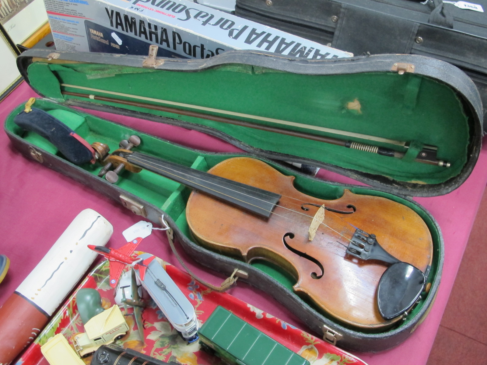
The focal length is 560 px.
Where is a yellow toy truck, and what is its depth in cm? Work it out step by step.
Location: (101, 331)
Edge pixels: (76, 350), (123, 314)
Span in the image = sqrt((123 - 76)**2 + (350 - 314)**2) = 59 px
True span ~ 8.2 cm
Depth = focal length * true span / span in the image = 560 * 8.2 / 59 = 77.8 cm
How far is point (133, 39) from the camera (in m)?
1.008
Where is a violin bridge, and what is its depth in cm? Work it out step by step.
Location: (316, 222)
Edge pixels: (309, 239), (324, 205)
Span in the image = sqrt((324 - 309)**2 + (239 - 205)**2) = 37 px
True span ~ 5.4 cm
Depth = focal length * true span / span in the image = 560 * 5.4 / 37 = 81.7 cm
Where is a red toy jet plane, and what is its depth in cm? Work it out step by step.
Location: (122, 259)
Edge pixels: (88, 248), (149, 262)
Span in the image = sqrt((149 - 88)**2 + (262 - 248)**2) = 63 px
True span ~ 8.7 cm
Depth = focal length * true span / span in the image = 560 * 8.7 / 63 = 77.3 cm
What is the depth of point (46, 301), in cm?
81.3
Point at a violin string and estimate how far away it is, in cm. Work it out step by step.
Location: (183, 173)
Edge pixels: (132, 155), (350, 239)
Span in the image = sqrt((350 - 132)**2 + (239 - 155)**2) = 234 px
True span ~ 37.4 cm
Depth = focal length * true span / span in the image = 560 * 37.4 / 234 = 89.5 cm
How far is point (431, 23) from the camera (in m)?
0.951
